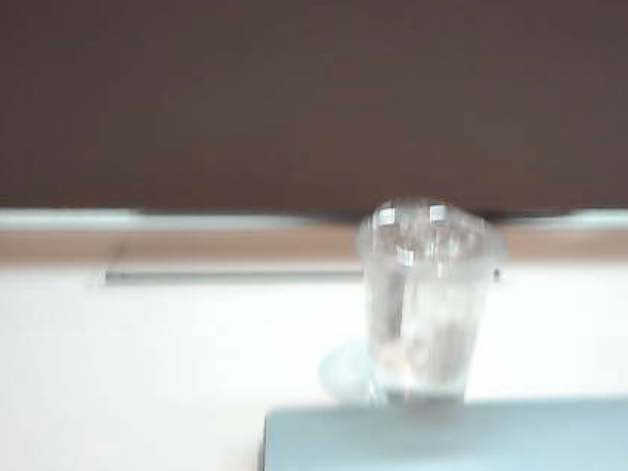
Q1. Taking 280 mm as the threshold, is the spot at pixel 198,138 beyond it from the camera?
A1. Yes

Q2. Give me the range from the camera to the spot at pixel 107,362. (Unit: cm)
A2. 50.0 cm

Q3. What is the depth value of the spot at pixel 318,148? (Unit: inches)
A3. 28.0 in

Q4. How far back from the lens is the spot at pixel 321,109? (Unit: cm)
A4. 69.2 cm

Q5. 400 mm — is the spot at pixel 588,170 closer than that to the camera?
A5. No

